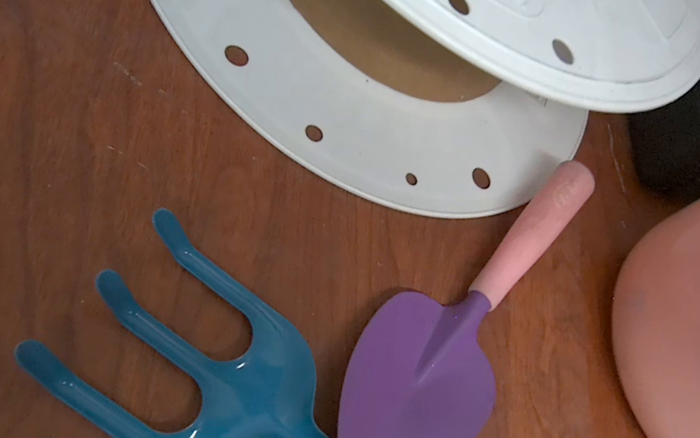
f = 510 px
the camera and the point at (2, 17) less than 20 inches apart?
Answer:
yes
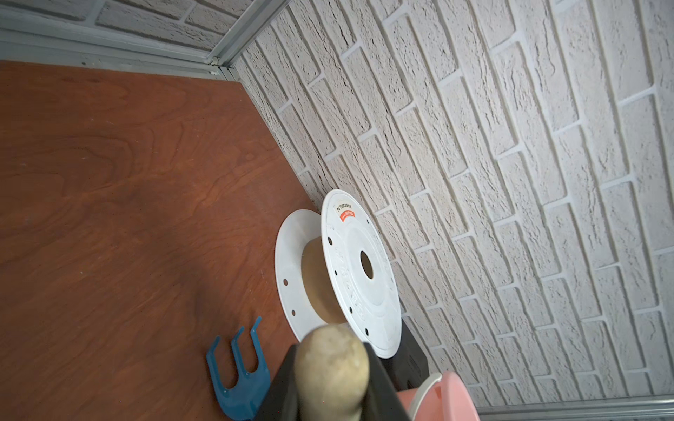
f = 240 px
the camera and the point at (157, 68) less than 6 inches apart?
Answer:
no
